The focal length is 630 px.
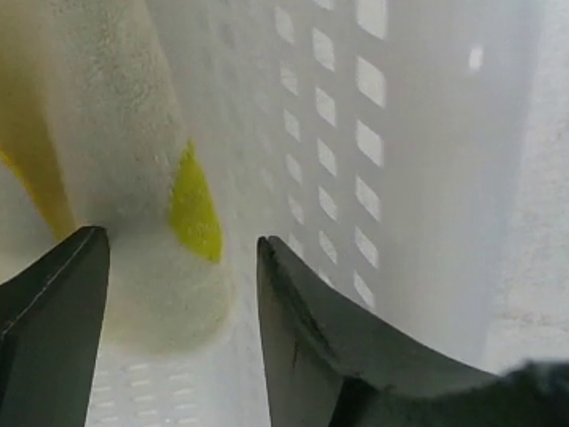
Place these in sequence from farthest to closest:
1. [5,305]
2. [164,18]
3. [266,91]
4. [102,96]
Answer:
[266,91] > [164,18] > [102,96] > [5,305]

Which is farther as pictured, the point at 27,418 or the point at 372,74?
the point at 372,74

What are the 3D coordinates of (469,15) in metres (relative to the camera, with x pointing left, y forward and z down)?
(-0.054, 0.189, -0.059)

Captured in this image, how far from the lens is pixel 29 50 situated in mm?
121

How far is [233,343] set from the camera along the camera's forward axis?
0.24 meters

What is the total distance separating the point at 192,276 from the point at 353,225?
0.08 meters

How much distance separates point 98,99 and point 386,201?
0.12 metres

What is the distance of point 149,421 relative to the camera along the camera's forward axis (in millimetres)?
259

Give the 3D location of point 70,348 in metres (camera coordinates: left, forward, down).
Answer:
(0.039, 0.112, 0.025)

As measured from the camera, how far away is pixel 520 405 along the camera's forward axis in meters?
0.04

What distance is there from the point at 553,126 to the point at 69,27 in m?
0.17

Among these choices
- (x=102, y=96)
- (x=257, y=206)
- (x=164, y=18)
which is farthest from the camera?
(x=257, y=206)

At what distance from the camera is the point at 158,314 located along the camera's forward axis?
0.17 metres

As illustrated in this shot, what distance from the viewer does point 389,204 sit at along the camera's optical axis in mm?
226

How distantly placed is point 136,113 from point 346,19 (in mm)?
76

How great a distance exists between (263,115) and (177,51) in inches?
1.36

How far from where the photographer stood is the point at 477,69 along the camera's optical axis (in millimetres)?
201

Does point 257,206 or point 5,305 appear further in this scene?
point 257,206

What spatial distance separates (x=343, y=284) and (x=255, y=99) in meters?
0.09

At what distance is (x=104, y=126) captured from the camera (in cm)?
13.4

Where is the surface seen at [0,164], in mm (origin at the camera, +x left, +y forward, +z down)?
(60, 125, -10)

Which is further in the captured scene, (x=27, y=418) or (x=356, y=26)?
(x=356, y=26)

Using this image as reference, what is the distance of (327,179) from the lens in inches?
8.39
